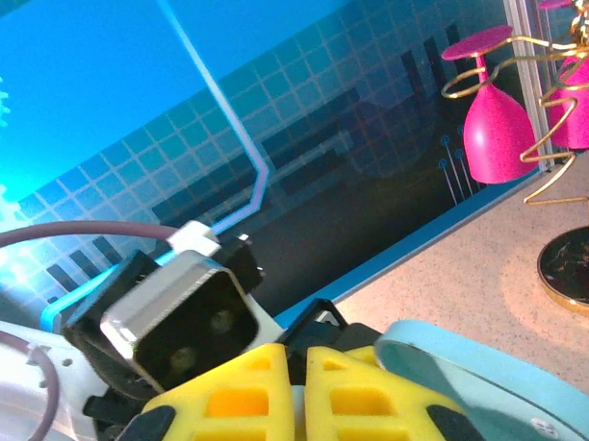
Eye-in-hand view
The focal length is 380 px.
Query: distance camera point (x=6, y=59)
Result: 0.483 meters.
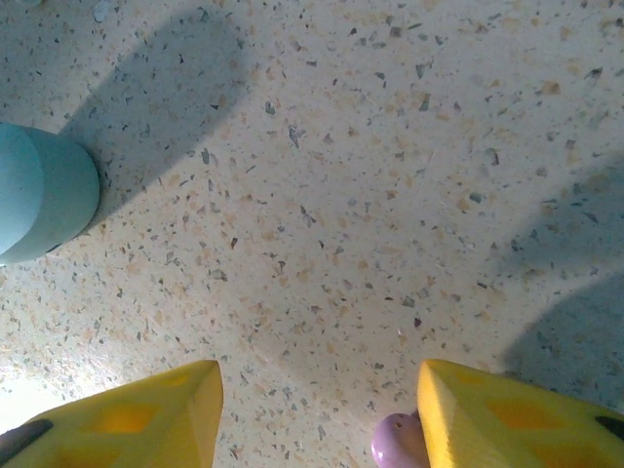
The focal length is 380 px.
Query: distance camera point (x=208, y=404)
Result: 0.083 meters.
